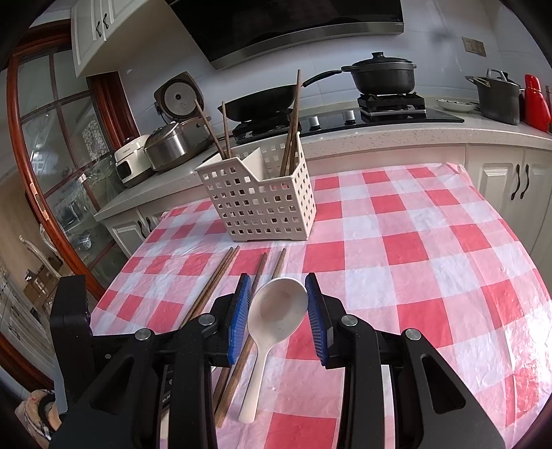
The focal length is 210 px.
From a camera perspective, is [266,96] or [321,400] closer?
[321,400]

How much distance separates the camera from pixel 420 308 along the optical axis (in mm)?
175

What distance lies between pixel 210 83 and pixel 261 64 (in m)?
0.293

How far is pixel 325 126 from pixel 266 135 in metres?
0.212

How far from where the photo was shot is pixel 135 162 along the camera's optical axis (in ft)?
2.831

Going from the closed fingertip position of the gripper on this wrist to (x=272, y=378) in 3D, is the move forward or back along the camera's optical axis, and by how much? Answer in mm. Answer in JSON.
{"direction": "forward", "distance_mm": 39}

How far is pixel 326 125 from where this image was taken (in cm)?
55.6

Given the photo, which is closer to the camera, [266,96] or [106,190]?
[266,96]

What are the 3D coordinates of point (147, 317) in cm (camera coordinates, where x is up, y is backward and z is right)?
(-14.4, -27.7, -21.0)

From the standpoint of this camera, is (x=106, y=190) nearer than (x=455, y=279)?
No

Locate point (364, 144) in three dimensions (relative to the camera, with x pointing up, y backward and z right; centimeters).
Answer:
(18.7, -42.1, 19.3)

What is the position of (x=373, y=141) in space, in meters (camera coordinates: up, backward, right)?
(0.193, -0.412, 0.213)

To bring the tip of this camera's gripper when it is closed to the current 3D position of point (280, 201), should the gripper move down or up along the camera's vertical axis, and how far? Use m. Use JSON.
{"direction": "up", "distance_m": 0.073}

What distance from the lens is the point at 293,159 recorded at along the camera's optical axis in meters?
0.310

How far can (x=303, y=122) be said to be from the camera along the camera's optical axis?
0.705 metres

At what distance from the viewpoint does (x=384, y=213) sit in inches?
12.62

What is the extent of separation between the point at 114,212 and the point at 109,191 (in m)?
0.699

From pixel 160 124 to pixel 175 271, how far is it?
46.23 inches

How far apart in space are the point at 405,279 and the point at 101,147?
1653 mm

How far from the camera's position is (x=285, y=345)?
195 millimetres

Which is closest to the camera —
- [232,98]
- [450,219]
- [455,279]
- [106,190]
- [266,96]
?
[455,279]

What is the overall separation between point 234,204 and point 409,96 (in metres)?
0.655

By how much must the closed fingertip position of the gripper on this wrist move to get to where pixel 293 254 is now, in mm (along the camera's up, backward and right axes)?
(-1, -179, 23)

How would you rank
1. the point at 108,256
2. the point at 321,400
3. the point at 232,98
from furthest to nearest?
the point at 108,256, the point at 232,98, the point at 321,400

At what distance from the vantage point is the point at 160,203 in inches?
26.62

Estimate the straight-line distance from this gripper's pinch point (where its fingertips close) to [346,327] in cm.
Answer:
6.2

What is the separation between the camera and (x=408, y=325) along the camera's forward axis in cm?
16.6
